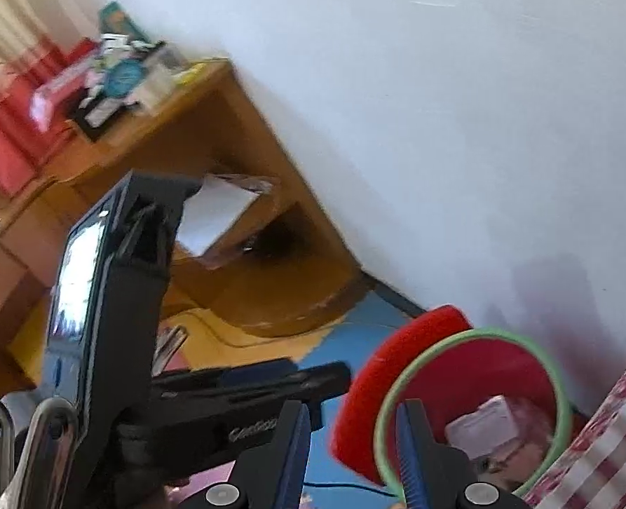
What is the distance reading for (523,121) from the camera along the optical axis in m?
0.343

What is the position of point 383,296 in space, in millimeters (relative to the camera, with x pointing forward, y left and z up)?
(1245, -205, -120)

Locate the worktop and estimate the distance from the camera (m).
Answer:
(164, 116), 0.821 m

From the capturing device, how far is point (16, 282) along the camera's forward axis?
134.9cm

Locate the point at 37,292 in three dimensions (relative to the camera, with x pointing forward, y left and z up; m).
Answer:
(1.760, 1.319, -0.142)

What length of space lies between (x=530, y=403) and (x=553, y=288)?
192 millimetres

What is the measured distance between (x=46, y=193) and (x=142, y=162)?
15.92 inches

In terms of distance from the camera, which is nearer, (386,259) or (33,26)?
(386,259)

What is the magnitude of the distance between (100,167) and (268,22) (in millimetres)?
548

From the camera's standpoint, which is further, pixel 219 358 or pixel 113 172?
pixel 219 358

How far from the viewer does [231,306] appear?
55.88 inches

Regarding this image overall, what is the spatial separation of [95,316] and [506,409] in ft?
1.939

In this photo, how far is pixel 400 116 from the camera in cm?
49.7

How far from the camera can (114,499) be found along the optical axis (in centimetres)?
12.2

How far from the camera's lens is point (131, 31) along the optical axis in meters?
1.048

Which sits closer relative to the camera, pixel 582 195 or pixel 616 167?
pixel 616 167

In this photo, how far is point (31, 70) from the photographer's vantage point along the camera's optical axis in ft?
4.312

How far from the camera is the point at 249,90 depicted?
0.814 m
